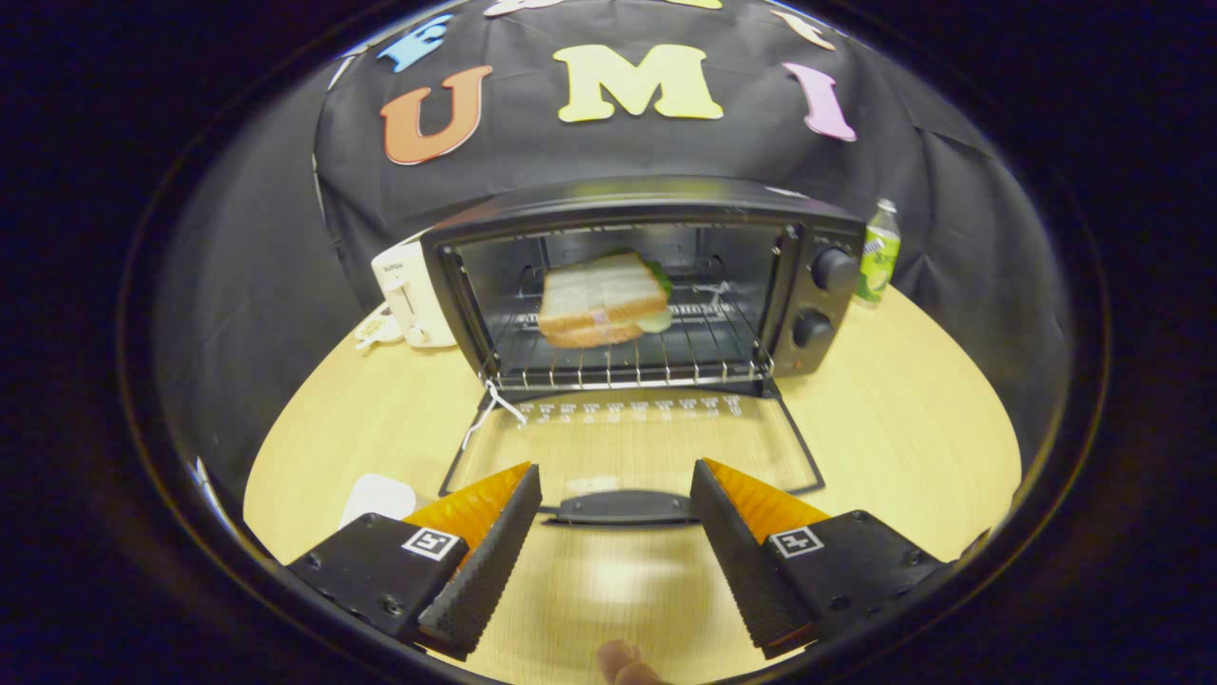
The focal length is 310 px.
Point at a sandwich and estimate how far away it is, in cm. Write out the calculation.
Pixel: (614, 305)
Opposite edges: (539, 313), (670, 287)
Apparent size = √((670 - 539)² + (313 - 287)²) = 134 px
Actual size ≈ 10.2 cm
Distance from the camera = focal length × actual size / apparent size = 310 × 10.2 / 134 = 23.6 cm
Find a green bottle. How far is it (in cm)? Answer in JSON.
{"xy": [877, 282], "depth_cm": 32.4}
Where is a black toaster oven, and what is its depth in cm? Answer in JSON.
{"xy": [754, 245], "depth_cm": 22.6}
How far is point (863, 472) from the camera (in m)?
0.170
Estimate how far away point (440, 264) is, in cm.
18.7
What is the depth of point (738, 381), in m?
0.244
